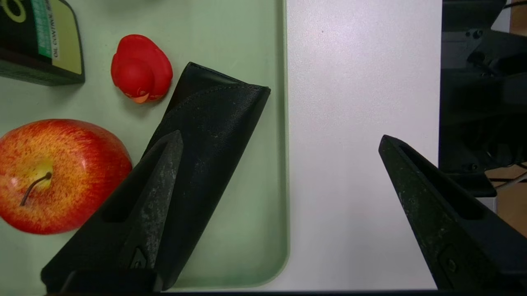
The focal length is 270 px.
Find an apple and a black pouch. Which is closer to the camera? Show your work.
Apple: at (57, 175), depth ≈ 16.3 cm
Black pouch: at (214, 136), depth ≈ 19.1 cm
Compare the depths: 16.3 < 19.1
Closer: apple
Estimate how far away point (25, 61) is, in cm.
16.1
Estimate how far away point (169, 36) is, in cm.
22.2
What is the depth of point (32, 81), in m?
0.194
